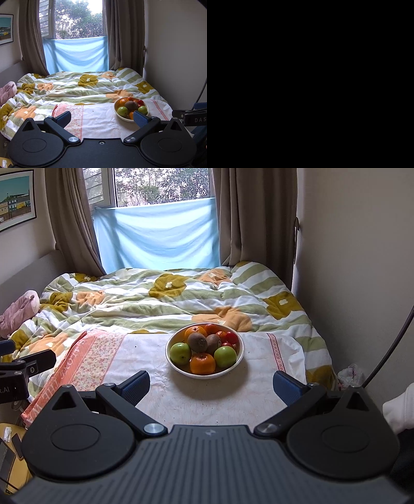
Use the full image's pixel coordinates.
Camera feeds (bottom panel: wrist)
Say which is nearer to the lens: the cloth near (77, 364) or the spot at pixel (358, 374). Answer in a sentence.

The closer one is the cloth near (77, 364).

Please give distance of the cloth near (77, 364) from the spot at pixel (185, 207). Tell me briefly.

Roughly 56.1 in.

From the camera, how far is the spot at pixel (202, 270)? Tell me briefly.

56.5 in from the camera.

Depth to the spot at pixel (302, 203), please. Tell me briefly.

Around 42.0 in.

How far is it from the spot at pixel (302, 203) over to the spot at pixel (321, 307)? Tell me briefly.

Approximately 30.6 in.

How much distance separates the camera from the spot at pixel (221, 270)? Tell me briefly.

Depth: 54.5 in.

